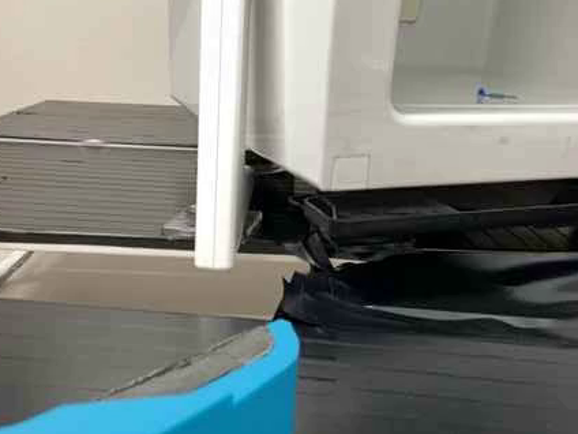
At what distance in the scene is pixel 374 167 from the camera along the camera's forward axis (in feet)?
0.78

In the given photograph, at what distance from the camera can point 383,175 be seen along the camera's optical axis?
24.0 centimetres

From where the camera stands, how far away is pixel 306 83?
9.28 inches

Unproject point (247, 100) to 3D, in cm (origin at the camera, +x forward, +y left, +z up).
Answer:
(26.4, 1.8, 4.9)

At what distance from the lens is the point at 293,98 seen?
24.7 cm

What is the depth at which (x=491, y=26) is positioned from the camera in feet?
1.84

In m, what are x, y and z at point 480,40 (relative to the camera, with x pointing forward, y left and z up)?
(0.561, -0.170, 0.156)

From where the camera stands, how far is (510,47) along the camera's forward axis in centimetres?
53.6

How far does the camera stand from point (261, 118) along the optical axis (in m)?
0.28

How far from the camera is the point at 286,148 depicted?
25.6cm

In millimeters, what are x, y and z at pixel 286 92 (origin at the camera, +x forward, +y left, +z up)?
(252, 1, 50)

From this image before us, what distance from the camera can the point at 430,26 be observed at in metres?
0.55
